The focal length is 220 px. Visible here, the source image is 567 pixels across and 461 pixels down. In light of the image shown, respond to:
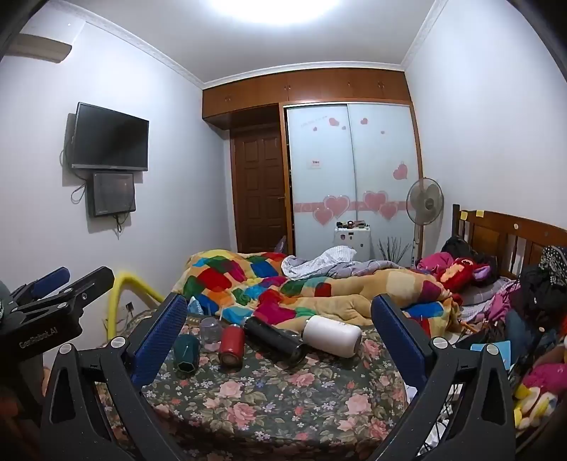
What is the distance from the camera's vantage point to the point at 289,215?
2.379 m

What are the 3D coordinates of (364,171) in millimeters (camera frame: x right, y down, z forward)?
(932, -671, 2136)

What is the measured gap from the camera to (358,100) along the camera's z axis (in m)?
1.961

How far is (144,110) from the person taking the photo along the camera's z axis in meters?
1.407

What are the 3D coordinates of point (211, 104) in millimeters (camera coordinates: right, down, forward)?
(-820, -1633, 2329)

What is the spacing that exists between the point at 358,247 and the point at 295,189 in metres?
0.921

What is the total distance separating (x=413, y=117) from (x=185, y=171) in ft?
8.564

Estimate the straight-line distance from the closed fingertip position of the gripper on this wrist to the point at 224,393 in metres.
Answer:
0.408

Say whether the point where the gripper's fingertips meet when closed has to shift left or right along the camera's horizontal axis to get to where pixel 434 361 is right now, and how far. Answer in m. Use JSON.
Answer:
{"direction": "right", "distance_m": 0.058}

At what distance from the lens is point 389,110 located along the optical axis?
192.6cm

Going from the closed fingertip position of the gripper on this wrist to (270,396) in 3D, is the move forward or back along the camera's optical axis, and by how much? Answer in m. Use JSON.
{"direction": "forward", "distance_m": 0.237}

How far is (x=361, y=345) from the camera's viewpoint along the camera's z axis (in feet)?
1.623

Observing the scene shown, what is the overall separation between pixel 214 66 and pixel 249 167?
59.57 inches

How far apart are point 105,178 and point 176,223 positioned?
0.975 m

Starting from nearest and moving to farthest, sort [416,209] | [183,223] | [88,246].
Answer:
[88,246]
[416,209]
[183,223]

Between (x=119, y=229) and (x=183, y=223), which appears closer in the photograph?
(x=119, y=229)

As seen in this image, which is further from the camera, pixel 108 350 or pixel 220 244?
pixel 220 244

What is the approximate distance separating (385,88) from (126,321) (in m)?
3.352

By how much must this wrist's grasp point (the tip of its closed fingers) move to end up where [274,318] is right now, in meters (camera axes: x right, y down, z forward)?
(-0.007, 0.287, 0.670)

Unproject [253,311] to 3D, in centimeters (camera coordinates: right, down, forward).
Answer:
(-9.8, 32.5, 88.2)

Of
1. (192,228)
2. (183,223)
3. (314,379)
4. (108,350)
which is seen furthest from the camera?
(192,228)

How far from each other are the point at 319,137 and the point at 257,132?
111.7 cm

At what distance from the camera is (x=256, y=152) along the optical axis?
295.8 cm

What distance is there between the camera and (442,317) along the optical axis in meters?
0.605

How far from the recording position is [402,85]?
70.78 inches

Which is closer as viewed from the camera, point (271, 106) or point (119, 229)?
point (119, 229)

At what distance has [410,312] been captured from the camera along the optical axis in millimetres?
671
